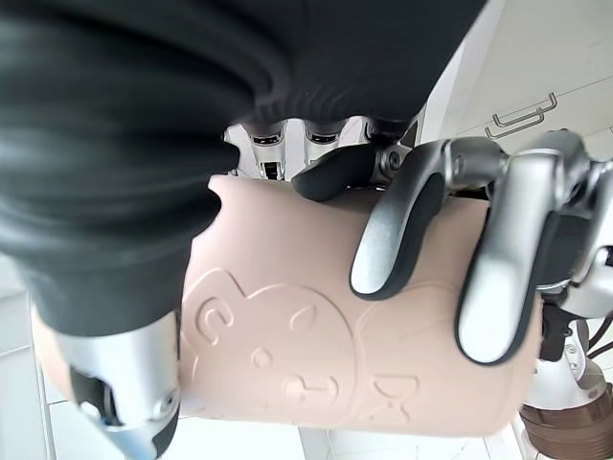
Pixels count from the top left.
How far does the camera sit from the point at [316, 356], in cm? 10.6 cm
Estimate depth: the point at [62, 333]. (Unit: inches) 2.6 in
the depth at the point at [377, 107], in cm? 8.2 cm
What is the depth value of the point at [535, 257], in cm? 9.1 cm
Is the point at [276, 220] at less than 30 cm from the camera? Yes
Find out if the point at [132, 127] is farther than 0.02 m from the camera Yes
